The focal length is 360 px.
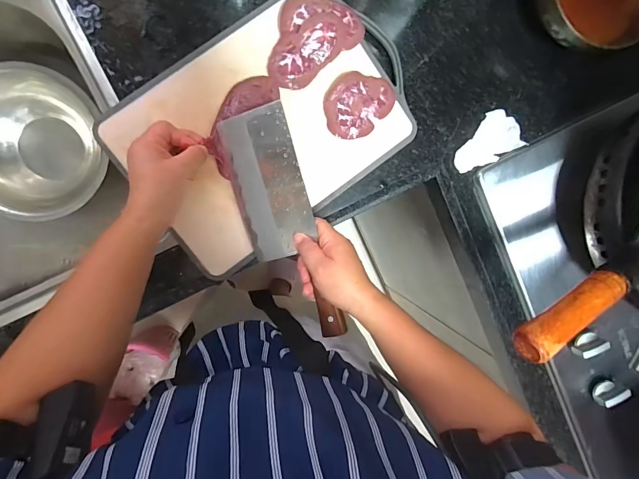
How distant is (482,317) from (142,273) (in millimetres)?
491

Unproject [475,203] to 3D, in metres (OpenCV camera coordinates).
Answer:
(0.225, -0.052, 0.518)

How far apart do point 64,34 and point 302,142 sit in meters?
0.307

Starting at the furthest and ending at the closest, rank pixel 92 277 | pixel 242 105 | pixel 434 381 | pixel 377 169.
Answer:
1. pixel 377 169
2. pixel 242 105
3. pixel 434 381
4. pixel 92 277

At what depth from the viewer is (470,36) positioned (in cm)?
49.6

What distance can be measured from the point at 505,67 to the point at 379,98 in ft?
0.691

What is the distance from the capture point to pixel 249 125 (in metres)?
0.411

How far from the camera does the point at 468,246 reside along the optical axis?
52.3 cm

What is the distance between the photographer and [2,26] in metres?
0.499

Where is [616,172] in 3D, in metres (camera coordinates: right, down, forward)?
(0.358, -0.081, 0.431)

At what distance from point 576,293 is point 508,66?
1.098 feet

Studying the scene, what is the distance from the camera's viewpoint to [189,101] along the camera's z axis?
1.424ft

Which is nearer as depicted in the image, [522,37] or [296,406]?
[296,406]

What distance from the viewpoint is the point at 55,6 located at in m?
0.417

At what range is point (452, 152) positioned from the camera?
50.5 centimetres

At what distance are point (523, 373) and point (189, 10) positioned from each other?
2.259 feet

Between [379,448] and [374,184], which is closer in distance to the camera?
[379,448]

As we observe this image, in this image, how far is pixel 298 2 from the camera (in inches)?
16.88

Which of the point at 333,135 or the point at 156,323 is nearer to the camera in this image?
the point at 333,135

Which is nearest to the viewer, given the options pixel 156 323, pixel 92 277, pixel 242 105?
pixel 92 277

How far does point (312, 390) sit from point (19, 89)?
24.38 inches

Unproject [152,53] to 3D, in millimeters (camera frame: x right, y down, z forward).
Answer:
(-203, -226, 436)

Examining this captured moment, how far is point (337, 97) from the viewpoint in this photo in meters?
0.440
